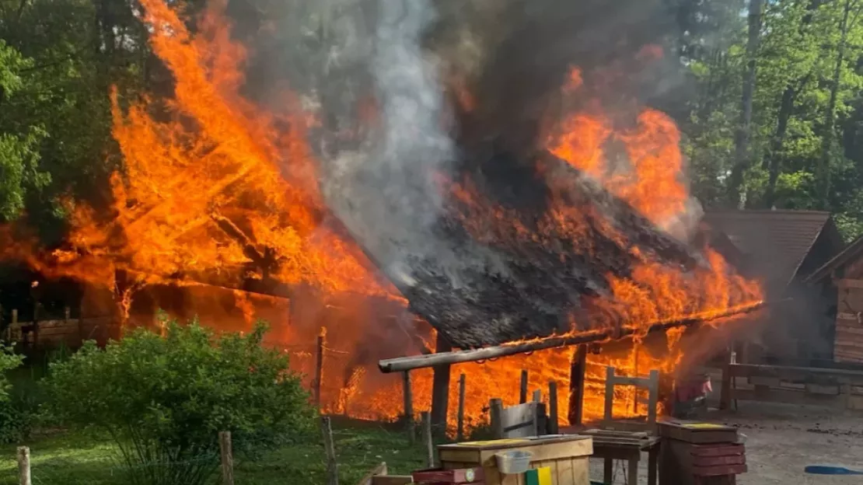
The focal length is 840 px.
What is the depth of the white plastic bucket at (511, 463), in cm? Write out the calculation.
Endpoints: (495, 457), (531, 457)
Physical span ~ 29.8 cm
Apparent span = 531 - 495 = 36 px
Depth = focal length * physical span / apparent span = 840 * 29.8 / 36 = 695.3 cm
